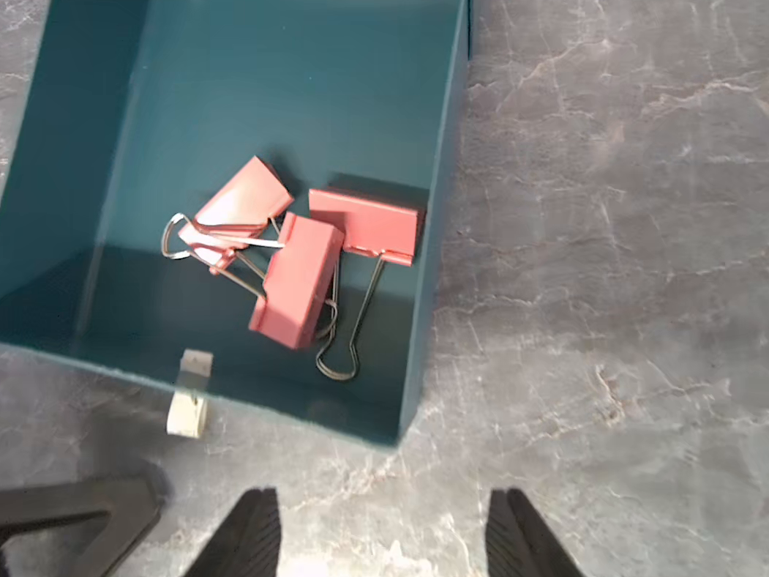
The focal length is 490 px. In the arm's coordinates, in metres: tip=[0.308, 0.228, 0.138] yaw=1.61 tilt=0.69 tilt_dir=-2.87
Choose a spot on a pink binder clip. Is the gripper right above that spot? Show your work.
Pink binder clip: at (381, 227)
Going straight down, the gripper lands at: (433, 428)
Gap right in the image ≈ -0.021 m
Gap up in the image ≈ 0.082 m
Image right, in the arm's axes = (cos(yaw), sin(yaw)) = (cos(1.61), sin(1.61)) = (-0.039, 0.999)
Image up, in the arm's axes = (-sin(yaw), cos(yaw)) = (-0.999, -0.039)
Move = gap right × image right + gap up × image up = -0.021 × (-0.039, 0.999) + 0.082 × (-0.999, -0.039) = (-0.081, -0.024) m
Goal = tip + move = (0.308, 0.228) + (-0.081, -0.024) = (0.227, 0.204) m
Distance to move = √((-0.081)² + (-0.024)²) = 0.084 m
Lined up (within 0.02 m)? 0.084 ≥ 0.02, so no
